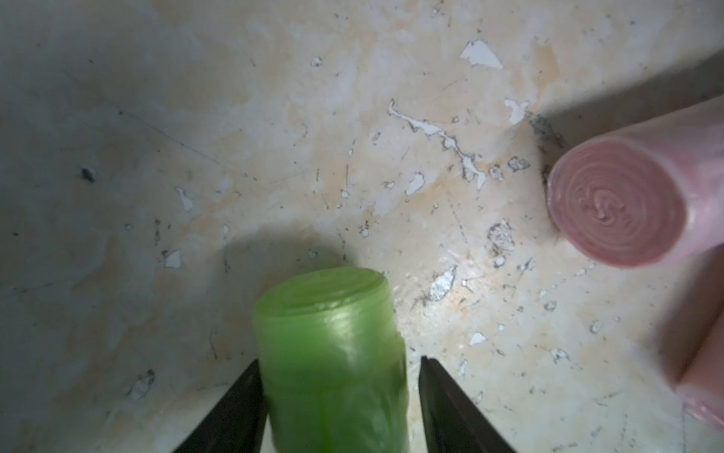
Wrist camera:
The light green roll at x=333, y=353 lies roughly 1.2 in from the fingertips.
